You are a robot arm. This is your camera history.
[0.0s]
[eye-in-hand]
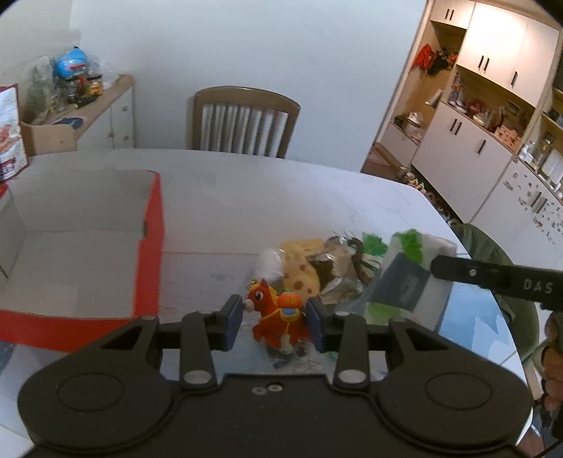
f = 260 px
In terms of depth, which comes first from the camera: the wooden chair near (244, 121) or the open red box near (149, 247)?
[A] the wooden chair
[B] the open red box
[B] the open red box
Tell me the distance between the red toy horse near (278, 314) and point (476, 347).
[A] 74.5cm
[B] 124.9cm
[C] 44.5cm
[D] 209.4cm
[C] 44.5cm
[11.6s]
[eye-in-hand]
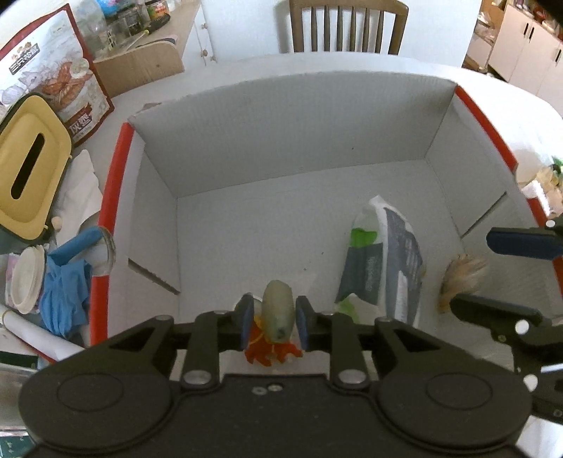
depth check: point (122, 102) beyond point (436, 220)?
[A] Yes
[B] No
[A] Yes
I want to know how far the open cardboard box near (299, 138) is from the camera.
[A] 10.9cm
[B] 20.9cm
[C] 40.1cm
[B] 20.9cm
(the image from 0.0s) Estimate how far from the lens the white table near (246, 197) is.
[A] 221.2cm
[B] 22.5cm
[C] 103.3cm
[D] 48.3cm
[D] 48.3cm
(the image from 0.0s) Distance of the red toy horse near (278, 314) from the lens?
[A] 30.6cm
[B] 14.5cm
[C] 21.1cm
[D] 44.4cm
[B] 14.5cm
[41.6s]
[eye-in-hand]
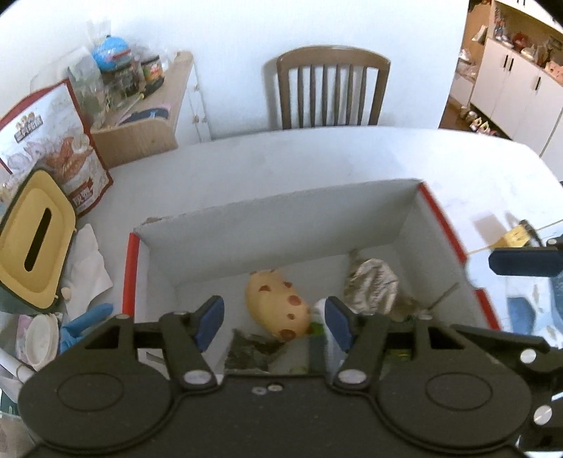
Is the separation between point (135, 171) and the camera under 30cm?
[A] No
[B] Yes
[A] No
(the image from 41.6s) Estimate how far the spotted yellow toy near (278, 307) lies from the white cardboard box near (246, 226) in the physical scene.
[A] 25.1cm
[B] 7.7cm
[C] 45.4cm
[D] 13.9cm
[B] 7.7cm
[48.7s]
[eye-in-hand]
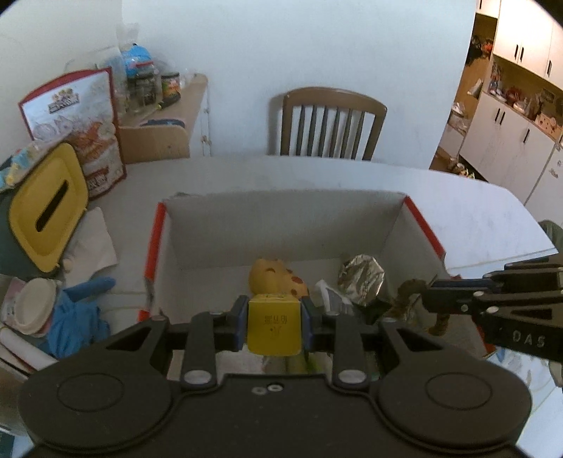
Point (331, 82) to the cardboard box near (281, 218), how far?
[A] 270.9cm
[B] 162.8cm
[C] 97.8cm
[C] 97.8cm
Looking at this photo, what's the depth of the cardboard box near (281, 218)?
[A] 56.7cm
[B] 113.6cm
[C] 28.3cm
[C] 28.3cm
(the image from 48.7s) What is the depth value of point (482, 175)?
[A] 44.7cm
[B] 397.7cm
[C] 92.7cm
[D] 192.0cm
[D] 192.0cm
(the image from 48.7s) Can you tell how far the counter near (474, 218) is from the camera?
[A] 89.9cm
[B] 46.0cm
[B] 46.0cm
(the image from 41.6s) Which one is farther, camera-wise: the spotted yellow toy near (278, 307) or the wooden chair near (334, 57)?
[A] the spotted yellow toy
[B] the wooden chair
[B] the wooden chair
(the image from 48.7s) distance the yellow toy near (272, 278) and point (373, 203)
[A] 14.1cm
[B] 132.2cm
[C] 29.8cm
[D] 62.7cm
[A] 14.1cm
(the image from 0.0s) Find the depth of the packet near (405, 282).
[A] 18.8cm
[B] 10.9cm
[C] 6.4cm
[A] 18.8cm
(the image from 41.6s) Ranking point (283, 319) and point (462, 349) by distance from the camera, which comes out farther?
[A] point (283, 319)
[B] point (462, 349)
[A] point (283, 319)
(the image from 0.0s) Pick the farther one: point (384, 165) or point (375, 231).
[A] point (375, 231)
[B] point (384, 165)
[B] point (384, 165)
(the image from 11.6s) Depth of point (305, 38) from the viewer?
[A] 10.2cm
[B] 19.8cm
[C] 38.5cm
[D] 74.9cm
[D] 74.9cm
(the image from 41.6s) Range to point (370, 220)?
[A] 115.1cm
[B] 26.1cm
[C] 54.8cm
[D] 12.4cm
[B] 26.1cm
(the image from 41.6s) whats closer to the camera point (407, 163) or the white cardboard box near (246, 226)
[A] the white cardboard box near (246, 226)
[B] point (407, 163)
[A] the white cardboard box near (246, 226)
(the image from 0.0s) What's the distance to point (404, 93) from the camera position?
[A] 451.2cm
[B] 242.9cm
[B] 242.9cm
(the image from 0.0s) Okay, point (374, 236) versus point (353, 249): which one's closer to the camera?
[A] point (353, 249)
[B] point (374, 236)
[A] point (353, 249)
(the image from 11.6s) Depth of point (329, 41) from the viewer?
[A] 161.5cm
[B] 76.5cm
[B] 76.5cm
